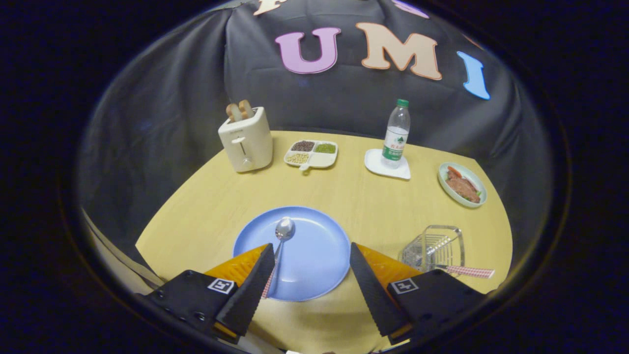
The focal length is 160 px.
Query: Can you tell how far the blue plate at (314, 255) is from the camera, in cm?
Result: 25.7
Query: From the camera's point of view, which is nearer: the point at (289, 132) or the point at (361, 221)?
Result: point at (361, 221)
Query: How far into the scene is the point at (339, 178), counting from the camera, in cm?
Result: 42.7
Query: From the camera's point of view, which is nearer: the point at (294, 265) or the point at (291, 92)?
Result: point at (294, 265)
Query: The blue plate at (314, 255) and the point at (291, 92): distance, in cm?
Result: 69.5
